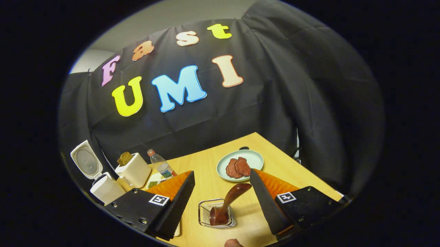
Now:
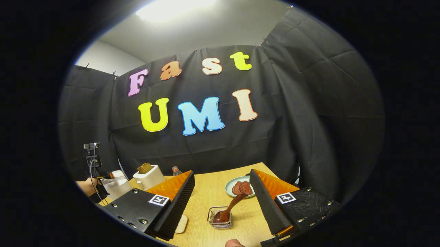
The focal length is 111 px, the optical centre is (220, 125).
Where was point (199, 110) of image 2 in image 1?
[176, 81]
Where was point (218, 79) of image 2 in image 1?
[195, 48]
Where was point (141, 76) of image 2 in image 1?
[113, 63]
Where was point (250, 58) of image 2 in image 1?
[229, 29]
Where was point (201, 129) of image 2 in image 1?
[181, 102]
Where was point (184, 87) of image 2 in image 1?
[158, 62]
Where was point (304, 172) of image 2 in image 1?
[305, 141]
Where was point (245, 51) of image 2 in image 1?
[223, 23]
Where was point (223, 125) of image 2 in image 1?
[205, 94]
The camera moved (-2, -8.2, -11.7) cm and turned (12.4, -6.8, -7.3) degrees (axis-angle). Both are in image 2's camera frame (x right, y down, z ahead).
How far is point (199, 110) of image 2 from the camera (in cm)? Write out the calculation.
Match in image 1: (176, 81)
Lens distortion: too large to triangulate
Estimated depth ≈ 89.2 cm
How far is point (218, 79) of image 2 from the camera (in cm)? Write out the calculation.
Match in image 1: (195, 48)
Lens distortion: too large to triangulate
Estimated depth ≈ 92.0 cm
